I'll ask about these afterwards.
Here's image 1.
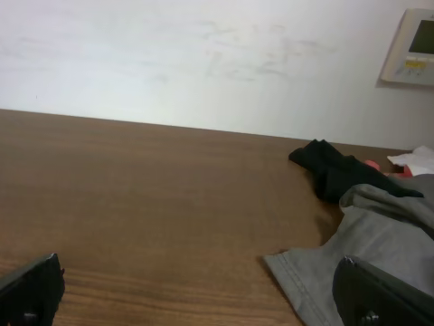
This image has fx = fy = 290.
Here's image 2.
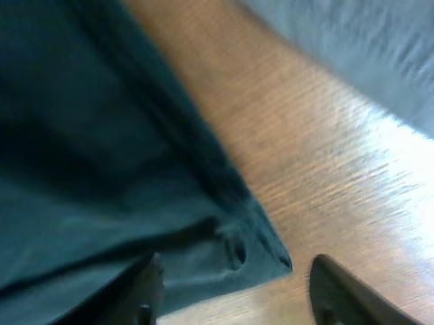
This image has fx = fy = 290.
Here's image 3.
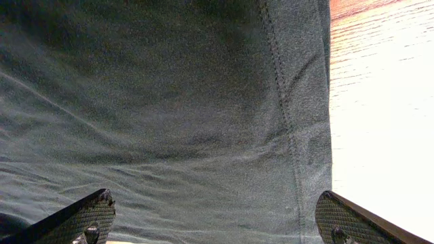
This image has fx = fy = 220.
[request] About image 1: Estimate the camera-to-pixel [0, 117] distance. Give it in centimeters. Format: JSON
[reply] {"answer_cm": 56.0}
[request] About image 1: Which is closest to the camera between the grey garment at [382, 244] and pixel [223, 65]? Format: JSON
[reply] {"answer": "grey garment at [382, 244]"}
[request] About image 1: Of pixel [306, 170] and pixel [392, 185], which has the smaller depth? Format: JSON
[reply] {"answer": "pixel [392, 185]"}
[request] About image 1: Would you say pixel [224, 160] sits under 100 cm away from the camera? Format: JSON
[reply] {"answer": true}
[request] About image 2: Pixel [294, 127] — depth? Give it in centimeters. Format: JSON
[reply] {"answer_cm": 10.3}
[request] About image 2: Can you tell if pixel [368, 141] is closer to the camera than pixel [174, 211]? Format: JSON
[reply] {"answer": true}
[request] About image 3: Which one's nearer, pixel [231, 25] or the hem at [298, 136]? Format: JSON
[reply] {"answer": "pixel [231, 25]"}
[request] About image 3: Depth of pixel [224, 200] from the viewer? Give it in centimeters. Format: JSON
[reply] {"answer_cm": 18.6}
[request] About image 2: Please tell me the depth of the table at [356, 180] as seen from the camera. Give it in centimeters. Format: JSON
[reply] {"answer_cm": 11.3}
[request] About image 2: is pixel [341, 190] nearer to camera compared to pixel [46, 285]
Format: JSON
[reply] {"answer": true}
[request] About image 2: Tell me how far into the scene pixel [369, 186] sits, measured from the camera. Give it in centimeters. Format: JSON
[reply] {"answer_cm": 11.4}
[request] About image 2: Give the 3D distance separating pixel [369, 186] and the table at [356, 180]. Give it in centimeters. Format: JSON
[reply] {"answer_cm": 0.7}
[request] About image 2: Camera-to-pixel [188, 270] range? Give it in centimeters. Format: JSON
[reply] {"answer_cm": 14.2}
